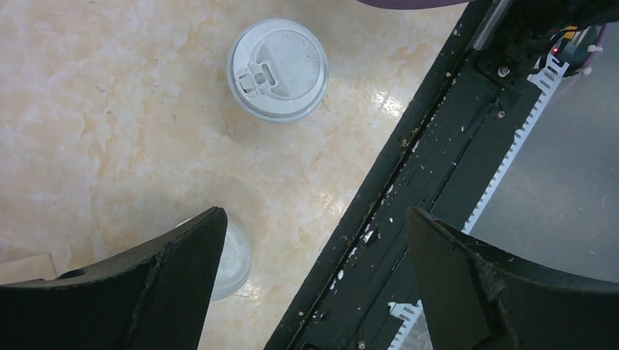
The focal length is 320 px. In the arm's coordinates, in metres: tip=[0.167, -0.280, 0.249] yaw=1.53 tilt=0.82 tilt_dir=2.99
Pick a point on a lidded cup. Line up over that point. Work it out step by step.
Lidded cup: pixel (238, 255)
Where the gripper would land: (291, 181)
Error right in the picture: about -0.057 m
Error up in the picture: about -0.075 m
Picture right, in the arm's axes = (cos(yaw), sin(yaw)) = (cos(1.53), sin(1.53)) = (0.041, 0.999)
Picture up, in the arm's axes = (-sin(yaw), cos(yaw)) = (-0.999, 0.041)
Move = error right * picture right + error up * picture up = -0.057 * (0.041, 0.999) + (-0.075) * (-0.999, 0.041) = (0.073, -0.060) m
New position = tip + move = (0.167, -0.280) + (0.073, -0.060) = (0.240, -0.340) m
Distance to move = sqrt(0.073^2 + (-0.060)^2) = 0.094 m
Lined up to begin with (within 0.02 m)? 0.094 >= 0.02, so no
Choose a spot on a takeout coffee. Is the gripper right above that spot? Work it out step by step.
Takeout coffee: pixel (277, 69)
Where the gripper would land: (291, 181)
Error right in the picture: about -0.016 m
Error up in the picture: about 0.103 m
Picture right, in the arm's axes = (cos(yaw), sin(yaw)) = (cos(1.53), sin(1.53)) = (0.041, 0.999)
Picture up, in the arm's axes = (-sin(yaw), cos(yaw)) = (-0.999, 0.041)
Move = error right * picture right + error up * picture up = -0.016 * (0.041, 0.999) + 0.103 * (-0.999, 0.041) = (-0.104, -0.012) m
New position = tip + move = (0.167, -0.280) + (-0.104, -0.012) = (0.063, -0.292) m
Distance to move = sqrt((-0.104)^2 + (-0.012)^2) = 0.105 m
Lined up (within 0.02 m)? 0.105 >= 0.02, so no
